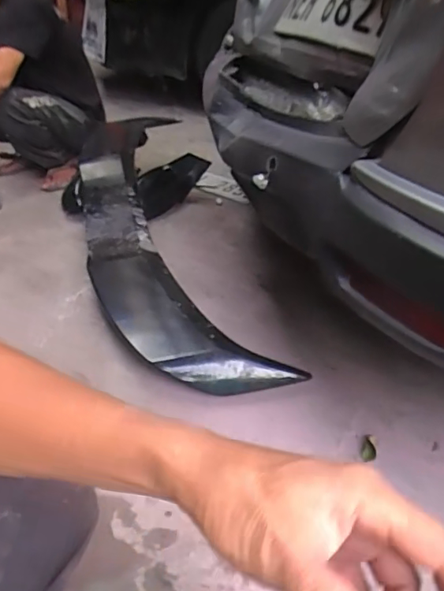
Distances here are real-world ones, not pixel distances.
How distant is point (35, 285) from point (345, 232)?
98.5cm

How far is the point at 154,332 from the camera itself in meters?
1.081

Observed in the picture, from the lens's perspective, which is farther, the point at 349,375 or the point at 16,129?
the point at 16,129

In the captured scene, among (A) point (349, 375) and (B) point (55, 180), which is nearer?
(A) point (349, 375)

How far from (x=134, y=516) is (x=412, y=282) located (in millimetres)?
549

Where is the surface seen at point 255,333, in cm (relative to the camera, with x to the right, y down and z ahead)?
(7.5, 8.4, 116.1)

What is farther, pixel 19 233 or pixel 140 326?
pixel 19 233

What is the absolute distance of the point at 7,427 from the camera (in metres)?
0.313

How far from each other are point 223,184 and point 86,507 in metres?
1.376

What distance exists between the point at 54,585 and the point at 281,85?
941 mm

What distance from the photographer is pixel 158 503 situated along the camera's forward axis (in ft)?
2.705

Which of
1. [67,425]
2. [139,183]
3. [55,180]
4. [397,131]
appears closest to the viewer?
[67,425]

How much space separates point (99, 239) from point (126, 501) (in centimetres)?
69.0

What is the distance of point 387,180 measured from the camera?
1.842 feet

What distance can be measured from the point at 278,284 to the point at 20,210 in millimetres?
943

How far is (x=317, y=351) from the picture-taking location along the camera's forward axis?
1.091 m

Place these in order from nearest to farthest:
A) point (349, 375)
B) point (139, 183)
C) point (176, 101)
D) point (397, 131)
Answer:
point (397, 131) → point (349, 375) → point (139, 183) → point (176, 101)

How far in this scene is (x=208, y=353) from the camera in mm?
1001

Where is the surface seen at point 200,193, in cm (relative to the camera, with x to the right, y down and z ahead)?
(-7.1, -34.3, 173.4)

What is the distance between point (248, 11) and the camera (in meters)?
1.230

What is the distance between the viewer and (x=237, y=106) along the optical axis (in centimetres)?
91.7

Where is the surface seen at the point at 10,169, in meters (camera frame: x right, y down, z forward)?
(-0.833, -0.500, 2.038)

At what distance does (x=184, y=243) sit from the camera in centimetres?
142.8
